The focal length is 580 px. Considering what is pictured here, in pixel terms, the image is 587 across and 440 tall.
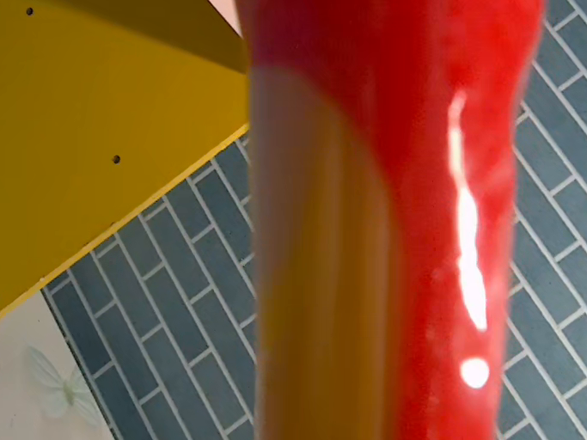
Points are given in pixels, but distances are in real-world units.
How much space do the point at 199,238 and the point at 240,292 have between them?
8.8 centimetres

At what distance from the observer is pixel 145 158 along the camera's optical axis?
423 millimetres

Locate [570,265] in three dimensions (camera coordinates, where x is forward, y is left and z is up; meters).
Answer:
(0.657, -0.332, -0.052)

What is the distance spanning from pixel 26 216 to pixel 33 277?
41 millimetres

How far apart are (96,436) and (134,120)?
417 mm

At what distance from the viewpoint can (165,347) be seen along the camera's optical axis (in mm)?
789

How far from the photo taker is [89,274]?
82.8 centimetres

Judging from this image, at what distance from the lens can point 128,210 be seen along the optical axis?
1.395ft

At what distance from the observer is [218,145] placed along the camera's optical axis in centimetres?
41.1

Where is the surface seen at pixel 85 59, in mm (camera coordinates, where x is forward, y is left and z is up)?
(436, 148, 109)

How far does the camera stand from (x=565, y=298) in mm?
656

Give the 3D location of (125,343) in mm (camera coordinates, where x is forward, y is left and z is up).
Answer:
(805, 214, -149)

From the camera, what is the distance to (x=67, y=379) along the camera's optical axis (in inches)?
28.21

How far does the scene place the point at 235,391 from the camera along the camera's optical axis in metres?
0.758

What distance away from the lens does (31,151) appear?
444 mm

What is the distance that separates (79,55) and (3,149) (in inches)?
3.32
